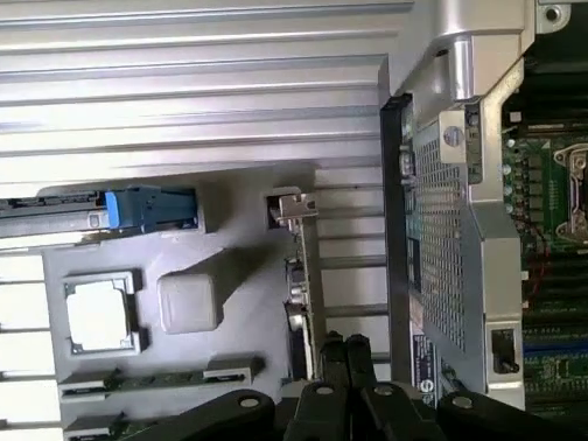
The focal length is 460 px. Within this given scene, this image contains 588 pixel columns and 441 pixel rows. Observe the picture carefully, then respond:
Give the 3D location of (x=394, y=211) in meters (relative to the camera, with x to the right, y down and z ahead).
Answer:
(0.076, -0.007, 0.345)

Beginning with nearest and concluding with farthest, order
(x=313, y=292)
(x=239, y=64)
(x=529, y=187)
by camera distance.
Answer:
(x=313, y=292) → (x=529, y=187) → (x=239, y=64)

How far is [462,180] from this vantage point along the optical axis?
216mm

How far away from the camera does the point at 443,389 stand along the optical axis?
337 mm

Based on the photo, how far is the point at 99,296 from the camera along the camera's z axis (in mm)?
347

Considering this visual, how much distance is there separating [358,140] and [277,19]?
0.380ft

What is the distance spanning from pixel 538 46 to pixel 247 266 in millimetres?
253

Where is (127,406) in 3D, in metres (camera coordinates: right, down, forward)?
(-0.131, 0.147, 0.362)

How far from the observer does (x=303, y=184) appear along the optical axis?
0.361 m

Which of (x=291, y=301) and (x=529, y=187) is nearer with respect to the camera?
(x=291, y=301)

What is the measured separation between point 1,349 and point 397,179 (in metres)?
0.343

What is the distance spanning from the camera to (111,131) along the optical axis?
369mm

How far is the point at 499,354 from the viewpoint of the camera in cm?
19.8

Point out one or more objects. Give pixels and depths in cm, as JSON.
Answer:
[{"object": "square silver processor chip", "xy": [99, 314], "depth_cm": 34.7}, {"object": "case wall", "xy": [449, 231], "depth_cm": 24.0}, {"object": "expansion card", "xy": [298, 289], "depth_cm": 29.0}]

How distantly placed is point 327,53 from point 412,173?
12.4 centimetres

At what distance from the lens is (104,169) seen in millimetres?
369

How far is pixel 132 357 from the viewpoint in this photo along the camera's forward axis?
36.1 cm

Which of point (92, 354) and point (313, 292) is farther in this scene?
point (92, 354)
